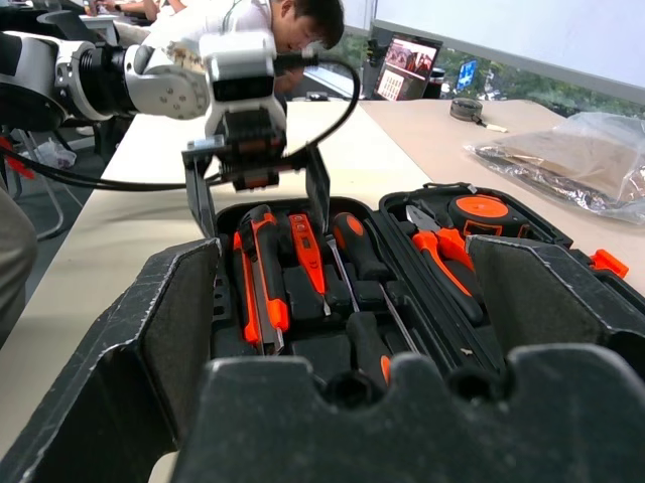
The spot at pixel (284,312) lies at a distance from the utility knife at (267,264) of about 46 mm.
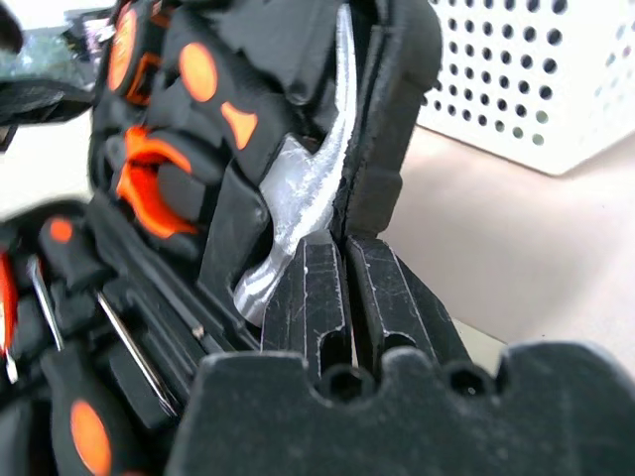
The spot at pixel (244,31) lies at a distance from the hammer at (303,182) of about 64 mm.
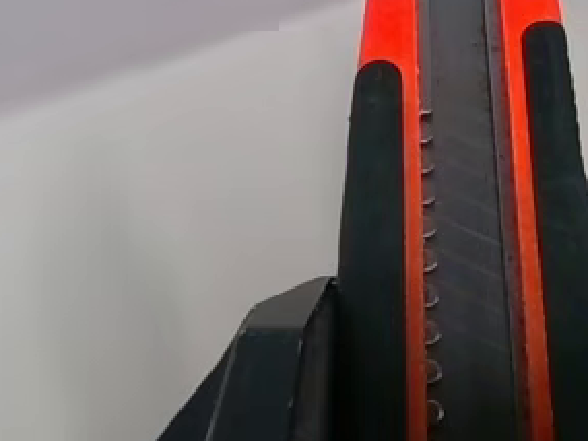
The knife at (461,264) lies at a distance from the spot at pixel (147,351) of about 80 mm.
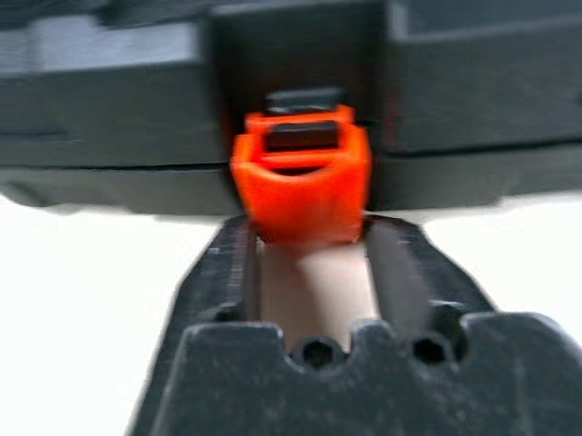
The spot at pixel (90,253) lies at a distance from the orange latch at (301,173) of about 83 mm.
